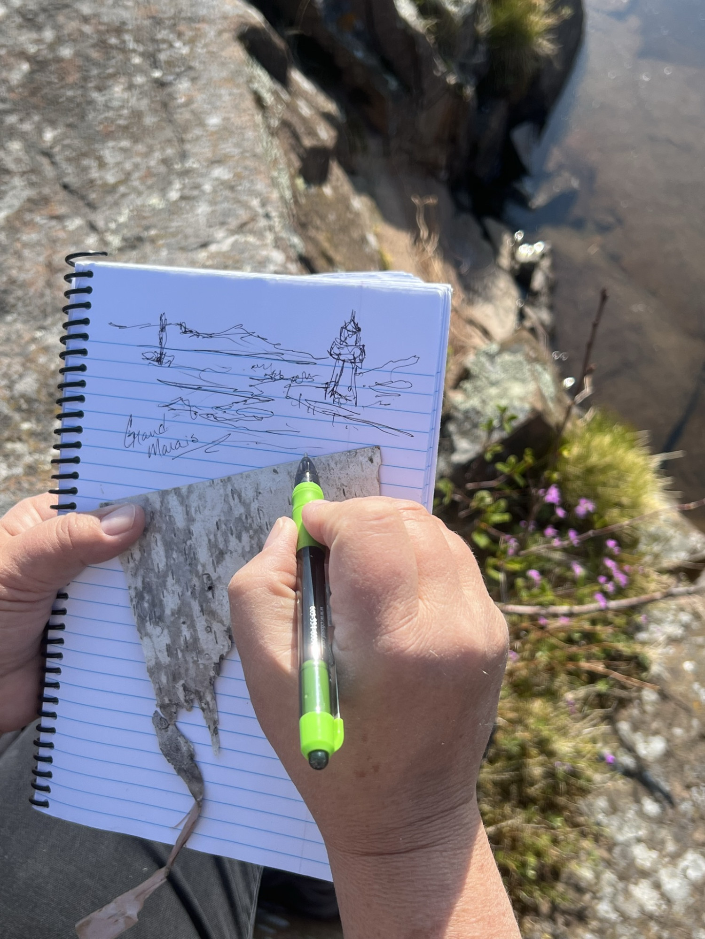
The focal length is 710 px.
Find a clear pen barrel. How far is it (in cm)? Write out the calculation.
Location: (315, 630)
Endpoints: (309, 545), (318, 711)
Size in the image = √((318 - 309)² + (711 - 545)²) = 166 px
Real size ≈ 6.4 cm
Depth = focal length × real size / size in the image = 710 × 6.4 / 166 = 27.4 cm
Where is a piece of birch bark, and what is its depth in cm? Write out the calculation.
Location: (207, 565)
Endpoints: (148, 672), (365, 447)
Size in the image = √((365 - 148)² + (672 - 447)²) = 313 px
Real size ≈ 15.3 cm
Depth = focal length × real size / size in the image = 710 × 15.3 / 313 = 34.7 cm
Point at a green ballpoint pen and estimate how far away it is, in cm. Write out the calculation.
Location: (314, 633)
Endpoints: (305, 455), (322, 768)
Size in the image = √((322 - 305)² + (768 - 455)²) = 313 px
Real size ≈ 11.7 cm
Depth = focal length × real size / size in the image = 710 × 11.7 / 313 = 26.5 cm
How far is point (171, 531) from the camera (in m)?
0.349
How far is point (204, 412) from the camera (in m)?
0.349
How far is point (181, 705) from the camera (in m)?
0.348
